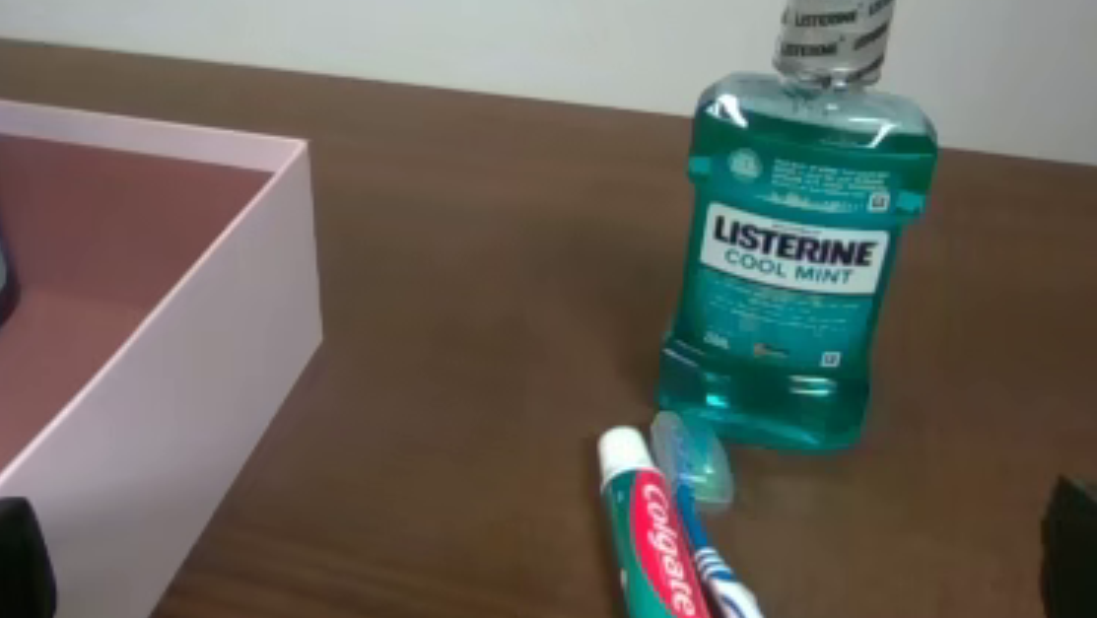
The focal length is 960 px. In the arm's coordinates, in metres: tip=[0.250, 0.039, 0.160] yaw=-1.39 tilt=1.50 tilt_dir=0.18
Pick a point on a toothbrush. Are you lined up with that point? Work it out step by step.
Toothbrush: pixel (731, 595)
Where the gripper would land if lowered straight down: below the picture
Error right in the picture ≈ 0.071 m
Error up in the picture ≈ 0.124 m
Picture right, in the arm's axes = (cos(yaw), sin(yaw)) = (cos(-1.39), sin(-1.39)) = (0.180, -0.984)
Picture up, in the arm's axes = (-sin(yaw), cos(yaw)) = (0.984, 0.180)
Move = error right · picture right + error up · picture up = 0.071 · (0.180, -0.984) + 0.124 · (0.984, 0.180) = (0.135, -0.048) m
Target = tip + move = (0.250, 0.039) + (0.135, -0.048) = (0.385, -0.009) m
Distance to move = √(0.135² + (-0.048)²) = 0.143 m
Lined up (within 0.02 m)? 0.143 ≥ 0.02, so no
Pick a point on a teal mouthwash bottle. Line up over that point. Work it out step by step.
Teal mouthwash bottle: pixel (817, 146)
Where the gripper would land if lowered straight down: below the picture
Error right in the picture ≈ 0.095 m
Error up in the picture ≈ 0.203 m
Picture right, in the arm's axes = (cos(yaw), sin(yaw)) = (cos(-1.39), sin(-1.39)) = (0.180, -0.984)
Picture up, in the arm's axes = (-sin(yaw), cos(yaw)) = (0.984, 0.180)
Move = error right · picture right + error up · picture up = 0.095 · (0.180, -0.984) + 0.203 · (0.984, 0.180) = (0.217, -0.057) m
Target = tip + move = (0.250, 0.039) + (0.217, -0.057) = (0.467, -0.018) m
Distance to move = √(0.217² + (-0.057)²) = 0.224 m
Lined up before moving (within 0.02 m)? 0.224 ≥ 0.02, so no
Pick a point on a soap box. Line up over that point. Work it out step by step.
Soap box: pixel (199, 350)
Where the gripper would land if lowered straight down: below the picture
Error right in the picture ≈ -0.091 m
Error up in the picture ≈ 0.165 m
Picture right, in the arm's axes = (cos(yaw), sin(yaw)) = (cos(-1.39), sin(-1.39)) = (0.180, -0.984)
Picture up, in the arm's axes = (-sin(yaw), cos(yaw)) = (0.984, 0.180)
Move = error right · picture right + error up · picture up = -0.091 · (0.180, -0.984) + 0.165 · (0.984, 0.180) = (0.146, 0.119) m
Target = tip + move = (0.250, 0.039) + (0.146, 0.119) = (0.396, 0.158) m
Distance to move = √(0.146² + 0.119²) = 0.188 m
Lined up before moving (within 0.02 m)? 0.188 ≥ 0.02, so no
